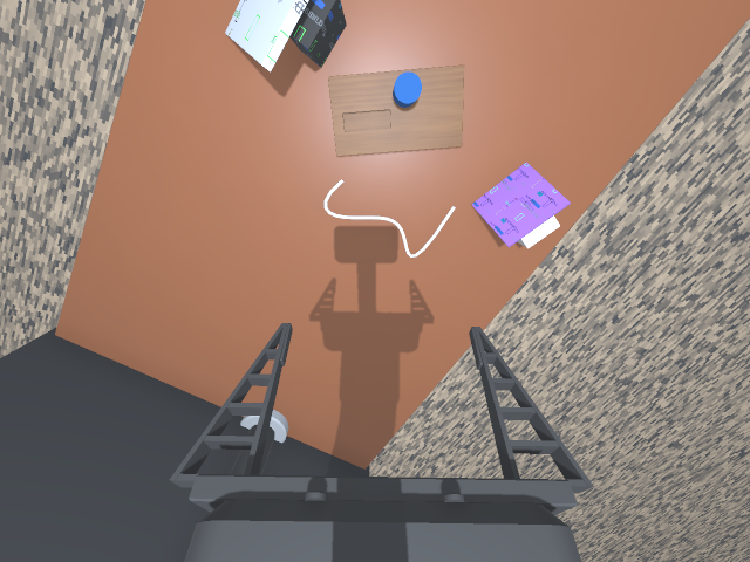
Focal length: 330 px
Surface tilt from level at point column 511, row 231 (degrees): 45
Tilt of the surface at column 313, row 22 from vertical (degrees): 89
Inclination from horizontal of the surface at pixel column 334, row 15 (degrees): 89
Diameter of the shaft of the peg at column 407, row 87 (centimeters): 3.2
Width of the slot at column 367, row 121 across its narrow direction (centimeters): 2.3
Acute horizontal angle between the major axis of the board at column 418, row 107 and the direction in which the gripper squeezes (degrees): 5
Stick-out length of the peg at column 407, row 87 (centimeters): 4.1
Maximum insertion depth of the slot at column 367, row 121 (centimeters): 0.7
